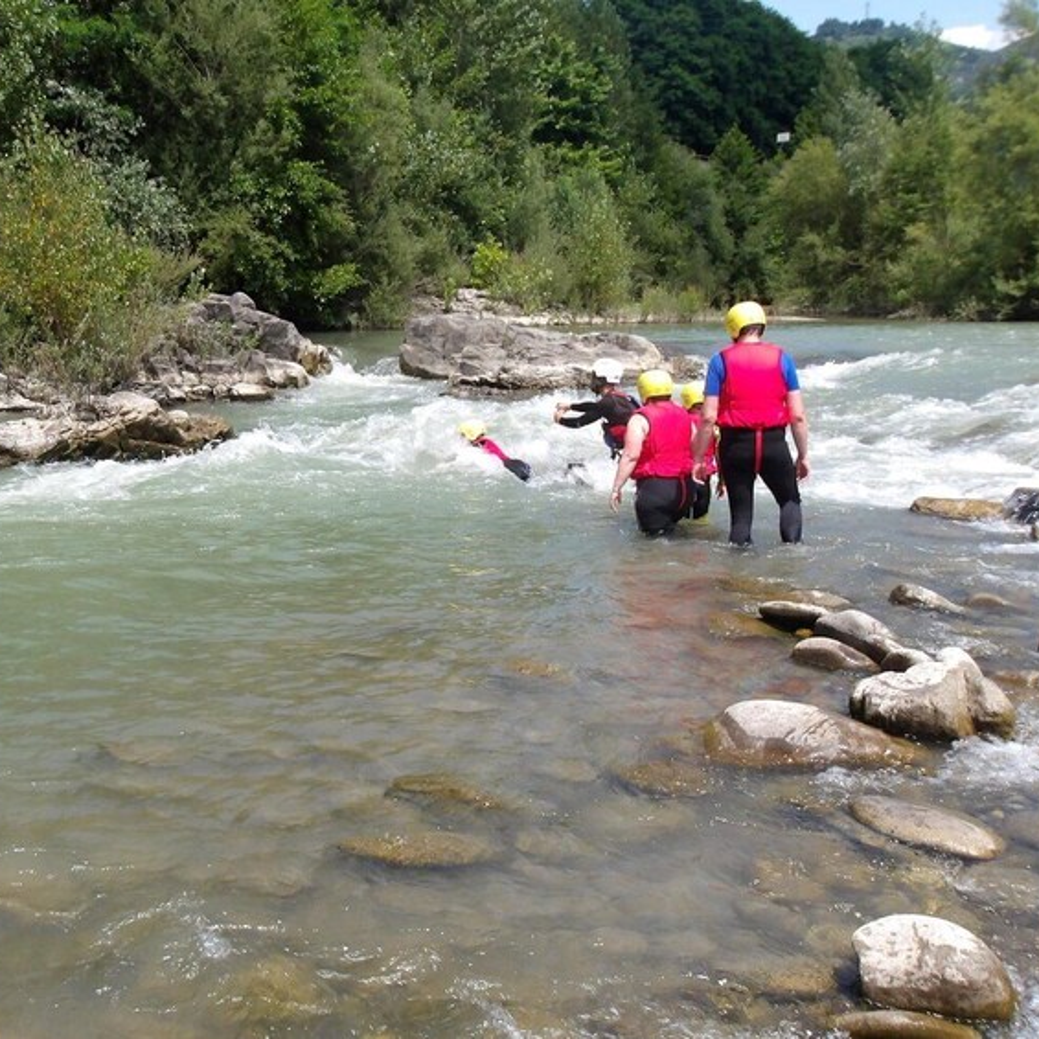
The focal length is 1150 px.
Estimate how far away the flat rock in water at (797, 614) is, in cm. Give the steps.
Edge pixels: (757, 607), (824, 614)
Real size ≈ 35.9 cm
Size in the image = √((824 - 757)² + (614 - 607)²) = 67 px
Depth = focal length · real size / size in the image = 1150 · 35.9 / 67 = 616.2 cm
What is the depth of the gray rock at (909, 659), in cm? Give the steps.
Edge pixels: (881, 670), (925, 652)
Real size ≈ 21.9 cm
Size in the image = √((925 - 881)² + (670 - 652)²) = 48 px
Depth = focal length · real size / size in the image = 1150 · 21.9 / 48 = 524.7 cm
